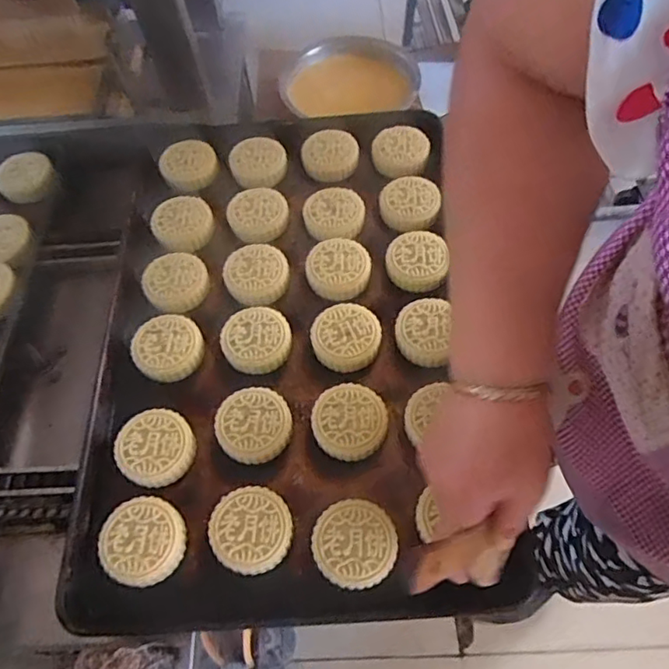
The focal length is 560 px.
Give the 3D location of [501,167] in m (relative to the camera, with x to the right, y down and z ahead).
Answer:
(0.102, -0.102, 0.344)

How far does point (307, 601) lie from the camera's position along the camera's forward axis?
0.462m

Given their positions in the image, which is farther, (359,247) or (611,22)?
(359,247)

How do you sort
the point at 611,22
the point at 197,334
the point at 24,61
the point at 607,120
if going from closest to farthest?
1. the point at 611,22
2. the point at 607,120
3. the point at 197,334
4. the point at 24,61

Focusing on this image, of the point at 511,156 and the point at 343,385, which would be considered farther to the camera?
the point at 343,385

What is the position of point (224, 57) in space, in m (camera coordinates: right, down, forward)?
(-0.193, -0.485, 0.982)

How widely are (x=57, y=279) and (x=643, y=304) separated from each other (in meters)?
0.632

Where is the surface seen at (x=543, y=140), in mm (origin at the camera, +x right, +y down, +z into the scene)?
(124, -115, 332)

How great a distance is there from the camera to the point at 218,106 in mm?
856

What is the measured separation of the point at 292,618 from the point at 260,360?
23.9cm

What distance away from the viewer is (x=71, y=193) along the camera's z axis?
0.765 meters

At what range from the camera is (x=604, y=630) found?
1.047 m

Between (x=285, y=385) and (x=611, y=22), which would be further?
(x=285, y=385)

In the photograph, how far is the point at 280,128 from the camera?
74.8 cm

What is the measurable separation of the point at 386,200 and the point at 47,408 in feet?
1.473

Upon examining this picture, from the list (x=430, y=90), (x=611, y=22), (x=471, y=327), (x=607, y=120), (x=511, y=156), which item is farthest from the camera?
(x=430, y=90)

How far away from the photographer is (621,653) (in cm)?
103.5

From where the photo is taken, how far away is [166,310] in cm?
62.3

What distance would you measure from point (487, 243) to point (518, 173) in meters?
0.046

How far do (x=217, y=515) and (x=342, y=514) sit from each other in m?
0.111

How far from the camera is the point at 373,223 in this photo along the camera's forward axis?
690mm

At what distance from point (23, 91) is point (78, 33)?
0.368 feet

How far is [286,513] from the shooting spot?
0.498 m
